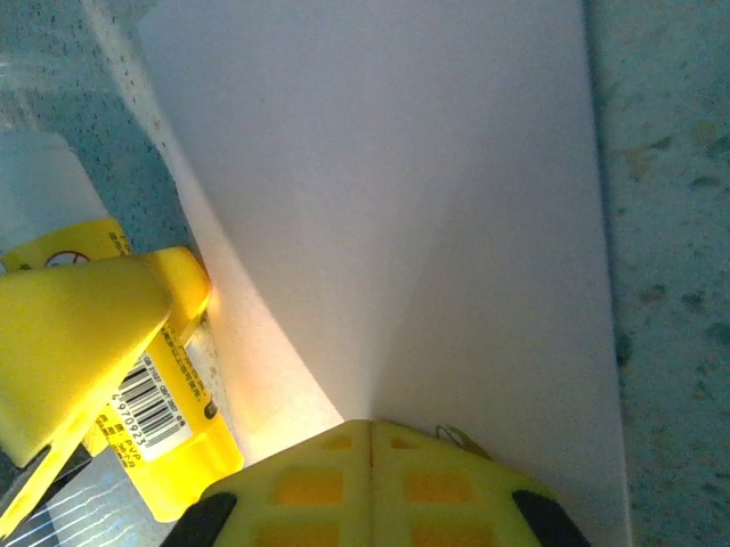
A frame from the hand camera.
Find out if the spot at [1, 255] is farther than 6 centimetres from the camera Yes
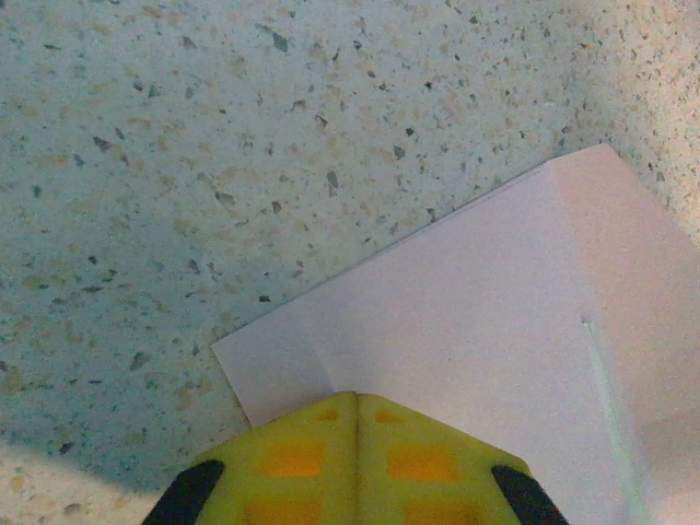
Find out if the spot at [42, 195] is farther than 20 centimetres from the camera No
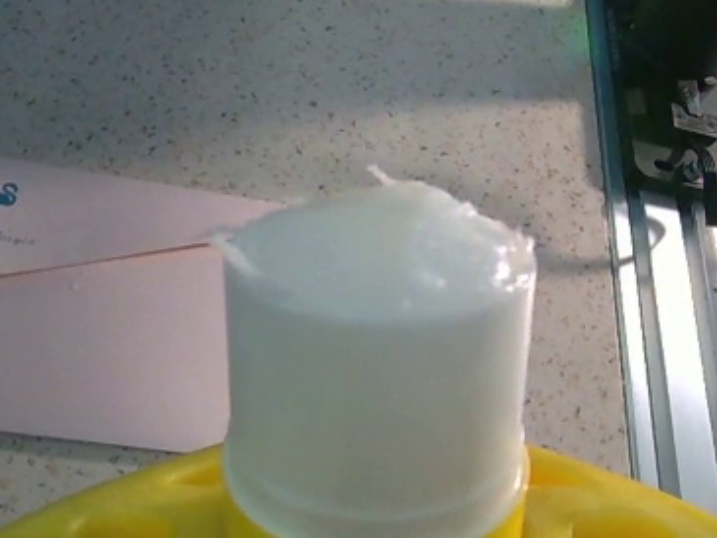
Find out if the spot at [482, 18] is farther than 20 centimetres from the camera Yes
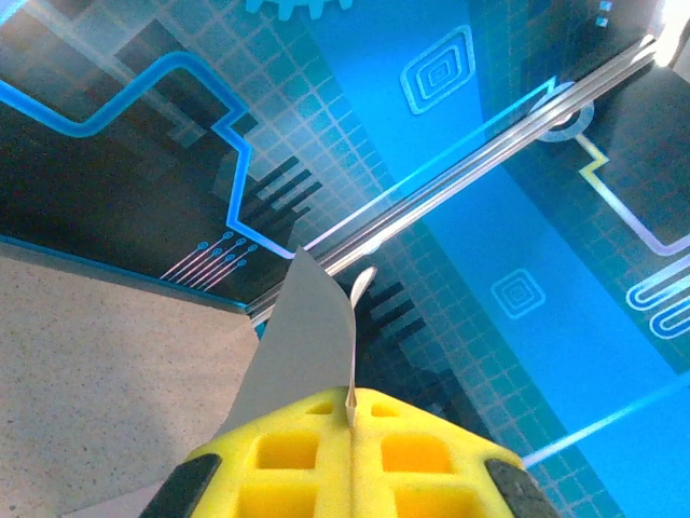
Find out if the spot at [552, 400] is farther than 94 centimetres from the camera No
